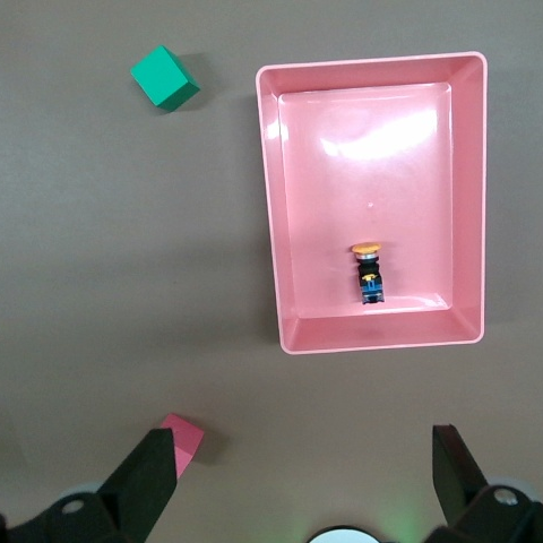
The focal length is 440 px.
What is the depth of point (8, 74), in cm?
53.9
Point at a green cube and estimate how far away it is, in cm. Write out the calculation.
Pixel: (161, 74)
Edges: (146, 93), (182, 65)
Apparent size = √((182 - 146)² + (93 - 65)²) = 46 px
Real size ≈ 5.2 cm
Distance = focal length × real size / apparent size = 440 × 5.2 / 46 = 49.7 cm
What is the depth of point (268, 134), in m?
0.490
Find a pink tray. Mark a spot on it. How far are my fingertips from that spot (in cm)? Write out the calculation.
Where the fingertips would meet: pixel (304, 432), depth ≈ 16.4 cm
Pink tray: pixel (373, 144), depth ≈ 55.8 cm
Ahead = object depth - fingertip depth = 55.8 - 16.4 = 39.4 cm
Right of the fingertips ≈ 6.3 cm
Down from the fingertips ≈ -22.4 cm
Total distance = √(ahead² + right² + down²) = √(39.4² + 6.3² + (-22.4)²) = 45.8 cm
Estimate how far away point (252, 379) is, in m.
0.635
